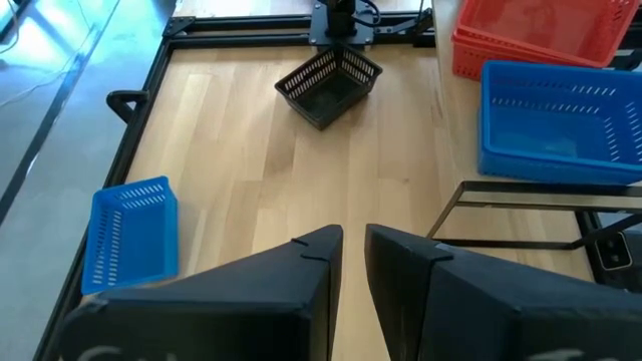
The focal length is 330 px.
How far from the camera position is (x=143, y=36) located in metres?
2.176

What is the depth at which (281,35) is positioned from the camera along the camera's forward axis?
71.8 centimetres

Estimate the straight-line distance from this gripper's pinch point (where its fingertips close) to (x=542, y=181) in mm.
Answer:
299

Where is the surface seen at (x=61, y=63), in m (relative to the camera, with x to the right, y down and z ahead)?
(-1.711, -0.778, 2.092)

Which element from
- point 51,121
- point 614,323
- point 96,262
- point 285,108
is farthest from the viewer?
point 51,121

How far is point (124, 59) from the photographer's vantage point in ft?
6.774

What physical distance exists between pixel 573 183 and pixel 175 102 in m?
0.672

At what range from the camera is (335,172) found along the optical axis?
0.552 m

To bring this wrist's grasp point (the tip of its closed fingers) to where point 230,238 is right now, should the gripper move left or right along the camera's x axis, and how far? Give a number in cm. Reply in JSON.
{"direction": "left", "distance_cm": 15.6}

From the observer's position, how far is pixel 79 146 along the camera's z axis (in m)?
1.732

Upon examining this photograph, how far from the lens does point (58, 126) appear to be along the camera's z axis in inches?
71.28

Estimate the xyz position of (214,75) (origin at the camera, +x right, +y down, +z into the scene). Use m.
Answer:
(-0.235, -0.230, 0.694)

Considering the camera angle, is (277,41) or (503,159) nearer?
(503,159)

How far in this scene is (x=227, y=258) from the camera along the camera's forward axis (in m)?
0.490

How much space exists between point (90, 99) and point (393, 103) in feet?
6.635

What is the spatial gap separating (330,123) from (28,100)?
2271mm

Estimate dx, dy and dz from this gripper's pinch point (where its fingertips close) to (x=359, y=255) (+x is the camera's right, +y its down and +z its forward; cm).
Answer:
(4.3, 8.8, 37.1)

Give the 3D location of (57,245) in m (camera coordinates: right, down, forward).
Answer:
(-1.205, 0.282, 1.452)

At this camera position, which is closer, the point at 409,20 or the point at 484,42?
the point at 484,42

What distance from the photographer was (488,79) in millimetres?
346

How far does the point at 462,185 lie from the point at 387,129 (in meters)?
0.275

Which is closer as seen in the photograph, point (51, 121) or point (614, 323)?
point (614, 323)

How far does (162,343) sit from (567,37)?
0.508 m

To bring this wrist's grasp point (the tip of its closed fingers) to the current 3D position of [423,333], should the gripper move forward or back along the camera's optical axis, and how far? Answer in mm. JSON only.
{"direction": "back", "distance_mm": 49}

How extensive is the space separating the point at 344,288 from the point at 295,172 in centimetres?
20.8

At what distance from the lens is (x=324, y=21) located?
0.696 metres

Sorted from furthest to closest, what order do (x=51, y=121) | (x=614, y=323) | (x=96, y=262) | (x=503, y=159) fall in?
(x=51, y=121) → (x=96, y=262) → (x=503, y=159) → (x=614, y=323)
